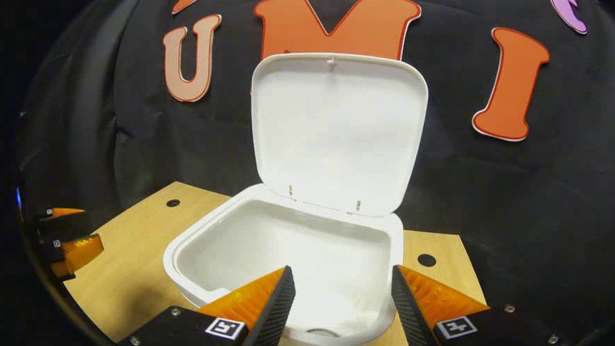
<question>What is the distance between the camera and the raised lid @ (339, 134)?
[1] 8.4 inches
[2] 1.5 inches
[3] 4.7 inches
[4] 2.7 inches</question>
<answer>1</answer>
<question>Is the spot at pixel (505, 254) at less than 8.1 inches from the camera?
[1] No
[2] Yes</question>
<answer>1</answer>
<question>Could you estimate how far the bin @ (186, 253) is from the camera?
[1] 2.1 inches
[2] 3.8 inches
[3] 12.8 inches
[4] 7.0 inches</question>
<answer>4</answer>
